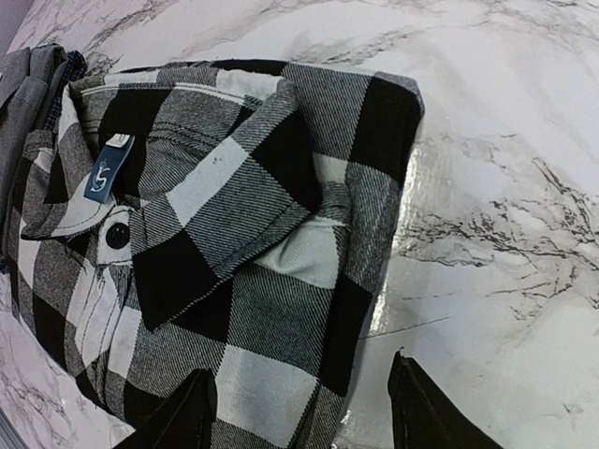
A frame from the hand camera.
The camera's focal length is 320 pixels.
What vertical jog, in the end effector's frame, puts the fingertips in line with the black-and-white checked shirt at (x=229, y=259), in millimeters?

up 27 mm

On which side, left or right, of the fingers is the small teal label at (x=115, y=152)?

left

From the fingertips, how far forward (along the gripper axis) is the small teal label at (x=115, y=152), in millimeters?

77 mm

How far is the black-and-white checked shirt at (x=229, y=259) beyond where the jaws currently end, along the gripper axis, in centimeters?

3.3 cm

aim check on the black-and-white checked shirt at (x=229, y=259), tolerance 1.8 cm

no

